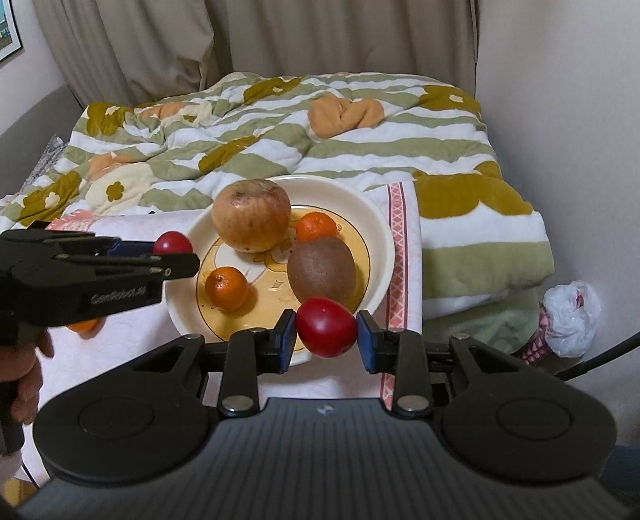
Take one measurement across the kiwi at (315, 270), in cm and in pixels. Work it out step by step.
Real size ≈ 5.4 cm
Edge pixels: (287, 270), (355, 270)
Size in the image = 355 - 287 = 68 px
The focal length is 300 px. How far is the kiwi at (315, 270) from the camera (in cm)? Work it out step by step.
Distance from the camera = focal length * real size / size in the image = 300 * 5.4 / 68 = 23.8 cm
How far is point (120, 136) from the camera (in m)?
0.903
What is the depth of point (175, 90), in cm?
121.1
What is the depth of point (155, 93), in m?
1.198
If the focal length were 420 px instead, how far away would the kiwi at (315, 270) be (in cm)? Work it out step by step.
Distance from the camera = focal length * real size / size in the image = 420 * 5.4 / 68 = 33.4 cm
